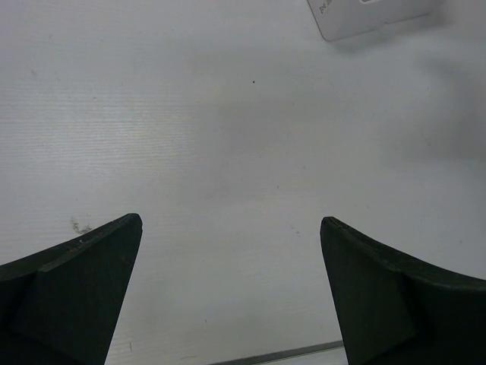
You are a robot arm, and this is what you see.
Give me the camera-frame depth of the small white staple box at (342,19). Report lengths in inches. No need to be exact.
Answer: ~13 in
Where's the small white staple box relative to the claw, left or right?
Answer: right
